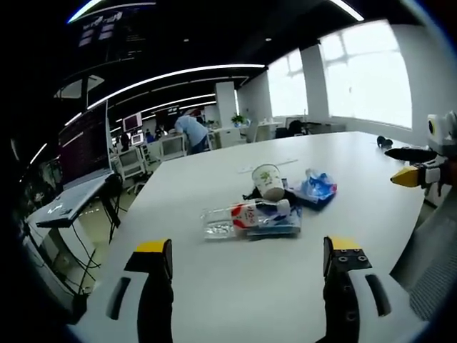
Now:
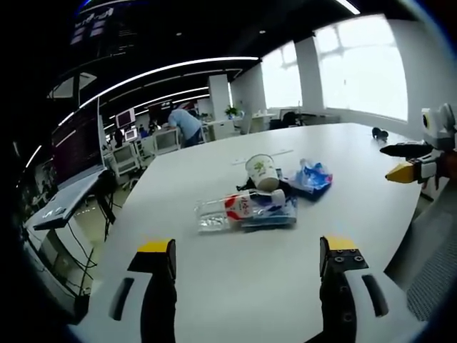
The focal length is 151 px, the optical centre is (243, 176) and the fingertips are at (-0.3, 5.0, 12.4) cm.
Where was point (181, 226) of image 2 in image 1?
[187, 232]
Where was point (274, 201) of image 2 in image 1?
[279, 211]
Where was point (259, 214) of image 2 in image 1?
[264, 223]
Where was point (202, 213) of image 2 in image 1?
[208, 221]
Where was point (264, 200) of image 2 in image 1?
[270, 209]
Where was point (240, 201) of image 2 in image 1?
[247, 210]
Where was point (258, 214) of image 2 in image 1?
[263, 223]
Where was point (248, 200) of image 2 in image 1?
[254, 209]
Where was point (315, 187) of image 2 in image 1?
[320, 197]
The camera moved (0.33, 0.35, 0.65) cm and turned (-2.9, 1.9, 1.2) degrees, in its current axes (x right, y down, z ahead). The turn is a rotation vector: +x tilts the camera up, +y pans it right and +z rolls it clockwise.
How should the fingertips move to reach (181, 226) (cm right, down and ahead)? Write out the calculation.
Match in image 1: (187, 232)
Lens distortion: small
With the camera's turn undone = (187, 232) rotated by (2.9, -1.9, -1.2) degrees = (183, 225)
Parallax in x = 183 - 181 = 2 px, too small to triangulate
Estimated depth ≈ 30.1 cm
Right of the camera ≈ -13.7 cm
Down from the camera ≈ 11.1 cm
From the fingertips = (right, down, depth) - fingertips = (-13.7, 11.1, 30.1) - (-0.3, 5.0, 12.4) = (-13.4, 6.1, 17.7) cm
Between the fingers? no
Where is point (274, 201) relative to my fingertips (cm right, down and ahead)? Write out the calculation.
Match in image 1: (279, 211)
Lens distortion: small
With the camera's turn undone = (279, 211) rotated by (2.9, -1.9, -1.2) degrees = (274, 202)
Parallax in y = 202 - 201 = 1 px, too small to triangulate
Estimated depth ≈ 28.7 cm
Right of the camera ≈ 6.0 cm
Down from the camera ≈ 5.0 cm
From the fingertips = (right, down, depth) - fingertips = (6.0, 5.0, 28.7) - (-0.3, 5.0, 12.4) = (6.3, 0.0, 16.3) cm
Between the fingers? no
